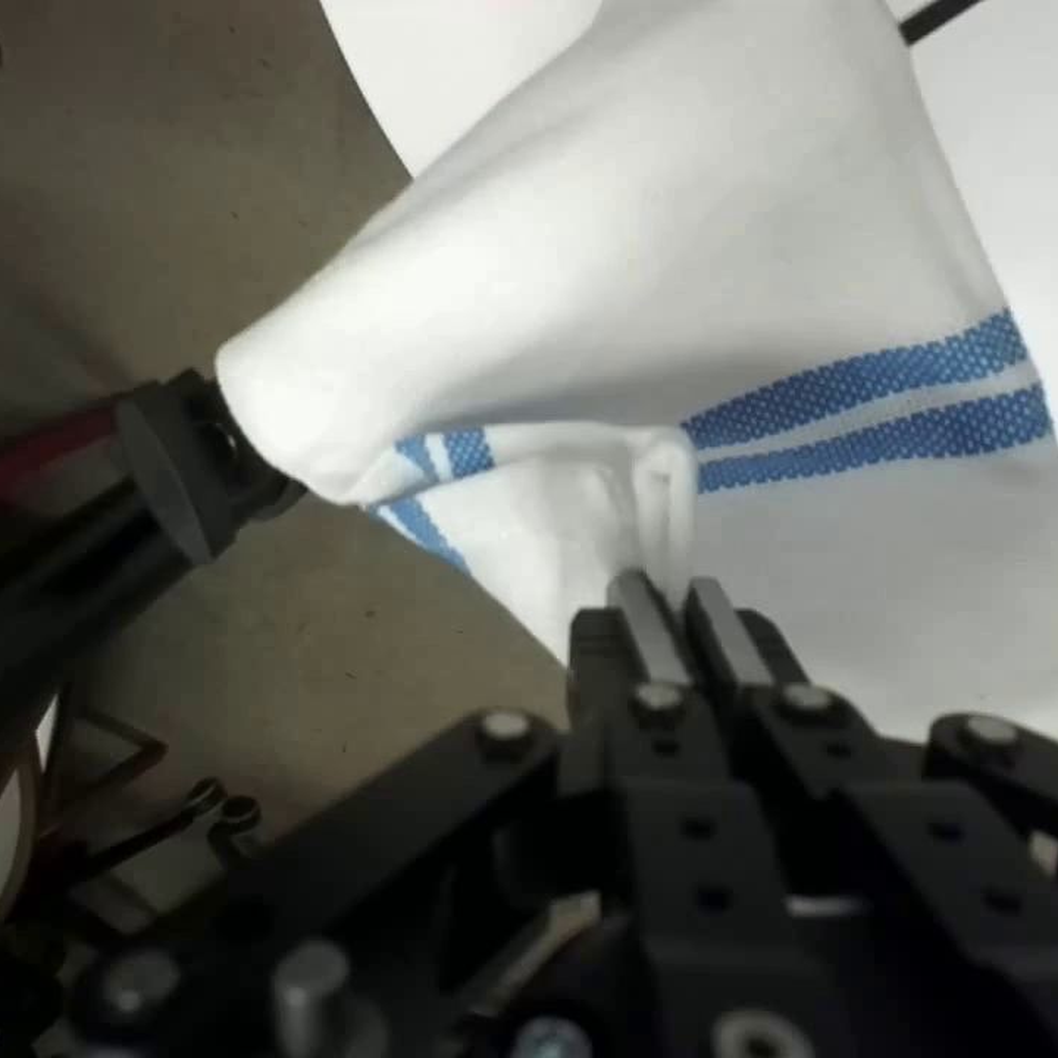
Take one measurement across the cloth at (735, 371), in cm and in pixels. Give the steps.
Actual size ≈ 14.3 cm
Opposite edges: (218, 371), (1033, 371)
Size in pixels = 1033 - 218 = 815 px
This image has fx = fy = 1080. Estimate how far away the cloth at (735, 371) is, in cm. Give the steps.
Distance from the camera = focal length * actual size / size in pixels = 1080 * 14.3 / 815 = 18.9 cm
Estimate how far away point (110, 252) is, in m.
1.582
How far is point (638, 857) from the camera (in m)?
0.095
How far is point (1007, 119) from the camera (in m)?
0.545
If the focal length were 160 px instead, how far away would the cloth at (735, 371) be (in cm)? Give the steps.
Distance from the camera = focal length * actual size / size in pixels = 160 * 14.3 / 815 = 2.8 cm
